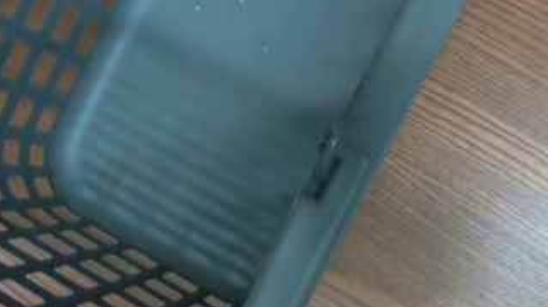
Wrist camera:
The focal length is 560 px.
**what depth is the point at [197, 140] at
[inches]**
18.7

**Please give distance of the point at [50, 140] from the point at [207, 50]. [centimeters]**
14.7

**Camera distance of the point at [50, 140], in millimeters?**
490

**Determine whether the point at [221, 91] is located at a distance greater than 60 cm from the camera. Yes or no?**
No.

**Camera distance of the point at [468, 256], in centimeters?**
40.3

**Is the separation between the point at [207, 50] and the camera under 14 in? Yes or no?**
No.

